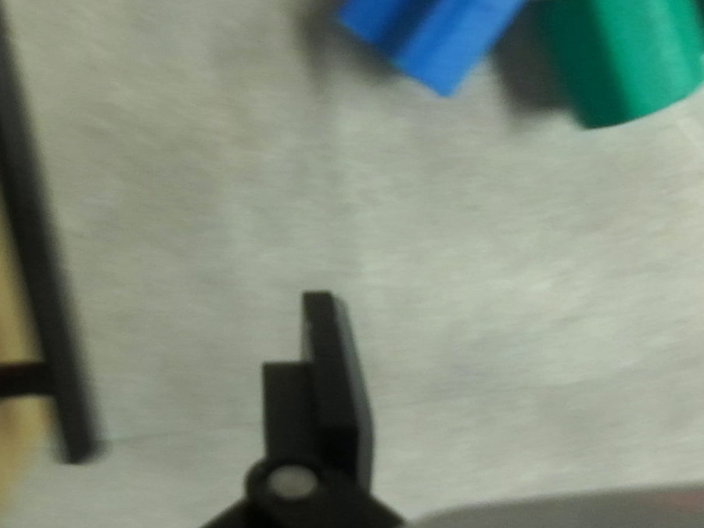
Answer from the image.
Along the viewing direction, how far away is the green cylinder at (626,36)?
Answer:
24.0 centimetres
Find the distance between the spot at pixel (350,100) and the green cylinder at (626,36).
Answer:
8.5 centimetres
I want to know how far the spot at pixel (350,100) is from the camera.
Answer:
28.0 centimetres
